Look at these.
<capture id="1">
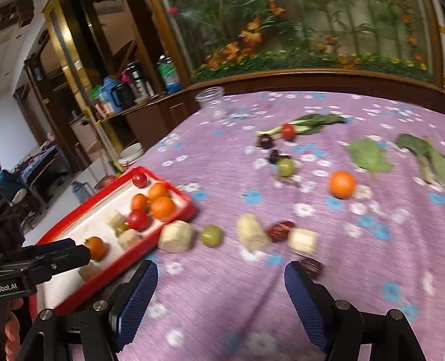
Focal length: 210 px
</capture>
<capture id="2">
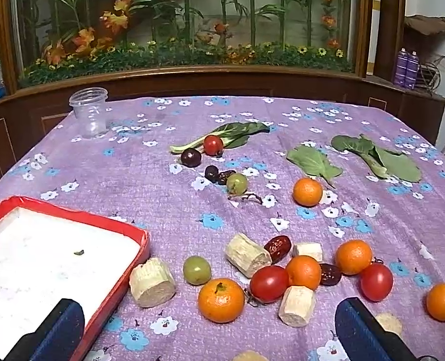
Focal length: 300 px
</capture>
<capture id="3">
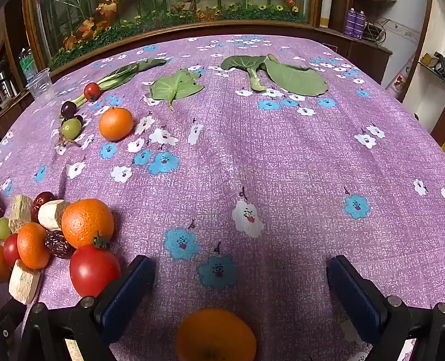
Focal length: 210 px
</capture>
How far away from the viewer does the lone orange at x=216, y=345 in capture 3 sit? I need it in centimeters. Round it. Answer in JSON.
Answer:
{"answer_cm": 6}
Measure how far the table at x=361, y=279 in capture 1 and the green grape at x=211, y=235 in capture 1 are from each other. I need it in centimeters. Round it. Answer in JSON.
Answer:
{"answer_cm": 17}
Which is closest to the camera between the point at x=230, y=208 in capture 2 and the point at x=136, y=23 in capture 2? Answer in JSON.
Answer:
{"answer": "point at x=230, y=208 in capture 2"}
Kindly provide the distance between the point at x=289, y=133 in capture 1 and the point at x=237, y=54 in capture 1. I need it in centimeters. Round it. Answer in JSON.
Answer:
{"answer_cm": 112}
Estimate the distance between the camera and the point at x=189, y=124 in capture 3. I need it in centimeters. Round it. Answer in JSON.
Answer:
{"answer_cm": 19}
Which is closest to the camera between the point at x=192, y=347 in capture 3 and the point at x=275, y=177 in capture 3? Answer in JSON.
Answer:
{"answer": "point at x=192, y=347 in capture 3"}
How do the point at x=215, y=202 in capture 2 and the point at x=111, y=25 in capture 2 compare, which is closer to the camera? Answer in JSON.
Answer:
{"answer": "point at x=215, y=202 in capture 2"}
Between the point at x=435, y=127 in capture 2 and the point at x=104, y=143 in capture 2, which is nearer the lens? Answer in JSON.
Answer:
{"answer": "point at x=104, y=143 in capture 2"}
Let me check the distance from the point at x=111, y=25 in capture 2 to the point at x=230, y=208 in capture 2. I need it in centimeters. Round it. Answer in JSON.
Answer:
{"answer_cm": 123}
